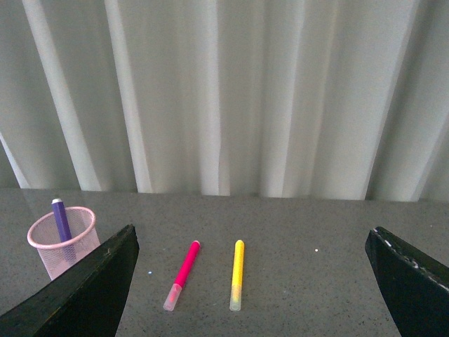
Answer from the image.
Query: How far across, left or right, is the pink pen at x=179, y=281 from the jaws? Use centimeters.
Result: left by 7.8 centimetres
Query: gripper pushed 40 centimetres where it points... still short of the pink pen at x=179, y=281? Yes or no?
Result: no
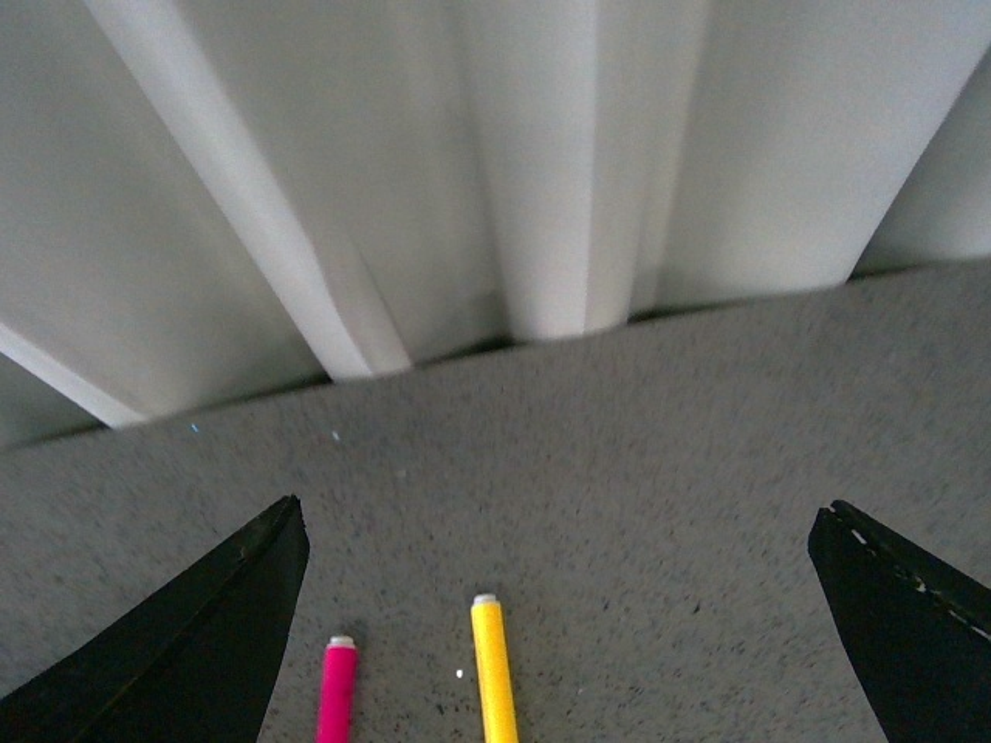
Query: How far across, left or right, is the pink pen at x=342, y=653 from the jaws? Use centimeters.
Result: left by 8.8 centimetres
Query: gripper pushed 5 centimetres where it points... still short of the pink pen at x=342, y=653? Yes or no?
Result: yes
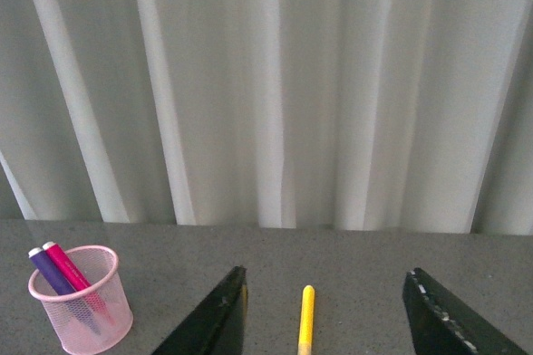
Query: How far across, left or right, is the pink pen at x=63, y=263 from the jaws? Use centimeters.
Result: left by 26.0 centimetres
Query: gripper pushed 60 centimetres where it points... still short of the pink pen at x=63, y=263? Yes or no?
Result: no
